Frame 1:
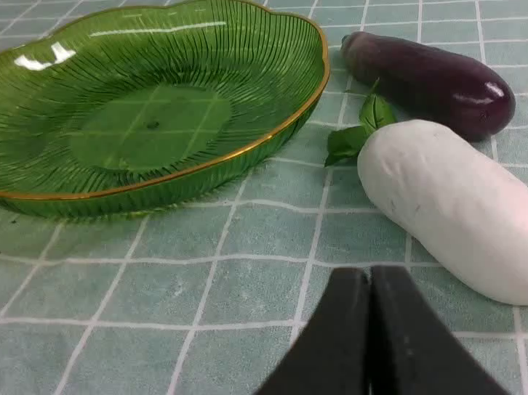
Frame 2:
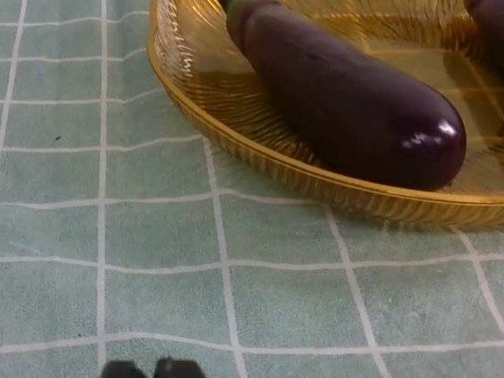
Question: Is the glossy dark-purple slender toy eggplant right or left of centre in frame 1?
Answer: right

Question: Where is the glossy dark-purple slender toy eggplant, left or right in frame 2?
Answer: right

